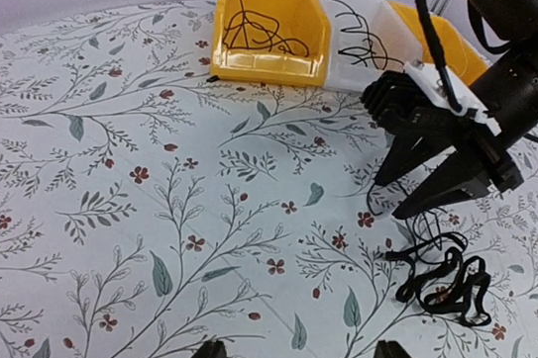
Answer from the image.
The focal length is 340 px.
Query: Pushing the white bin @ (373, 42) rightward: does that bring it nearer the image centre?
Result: No.
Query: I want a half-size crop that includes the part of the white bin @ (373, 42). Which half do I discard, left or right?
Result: Left.
